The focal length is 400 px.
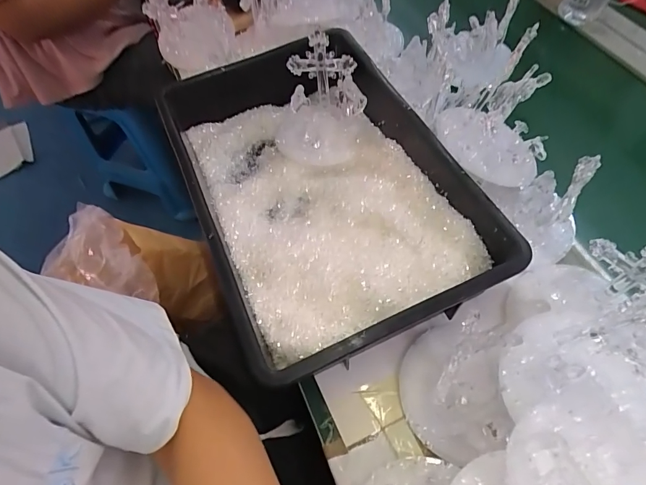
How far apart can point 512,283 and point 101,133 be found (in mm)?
1189

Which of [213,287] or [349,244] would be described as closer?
[349,244]

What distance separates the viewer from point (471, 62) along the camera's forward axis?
0.626 m

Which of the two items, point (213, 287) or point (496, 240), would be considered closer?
point (496, 240)

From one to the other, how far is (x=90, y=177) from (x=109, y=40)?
30.94 inches

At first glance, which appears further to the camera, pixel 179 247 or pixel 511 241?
pixel 179 247

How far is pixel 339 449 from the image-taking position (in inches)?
14.99

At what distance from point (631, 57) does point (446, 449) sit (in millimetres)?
651

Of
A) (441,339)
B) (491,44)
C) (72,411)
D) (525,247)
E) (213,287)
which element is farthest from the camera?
(213,287)

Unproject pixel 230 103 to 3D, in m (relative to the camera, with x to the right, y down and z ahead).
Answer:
(-0.132, -0.198, 0.573)

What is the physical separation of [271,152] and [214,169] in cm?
8.0

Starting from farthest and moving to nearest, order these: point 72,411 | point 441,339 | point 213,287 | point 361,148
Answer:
point 213,287
point 361,148
point 441,339
point 72,411

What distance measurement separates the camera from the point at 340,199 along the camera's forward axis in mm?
471

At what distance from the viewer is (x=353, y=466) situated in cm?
37.1

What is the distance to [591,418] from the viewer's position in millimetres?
285

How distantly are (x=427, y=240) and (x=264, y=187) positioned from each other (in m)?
0.217

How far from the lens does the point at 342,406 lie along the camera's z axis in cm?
39.9

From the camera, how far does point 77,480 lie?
23.4 centimetres

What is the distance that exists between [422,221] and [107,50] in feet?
2.812

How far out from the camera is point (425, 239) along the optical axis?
43.1cm

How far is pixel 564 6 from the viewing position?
66.8 cm

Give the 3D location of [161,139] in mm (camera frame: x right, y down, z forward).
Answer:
(-410, -262, 1021)

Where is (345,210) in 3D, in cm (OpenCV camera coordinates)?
(2.6, -3.6, 45.8)
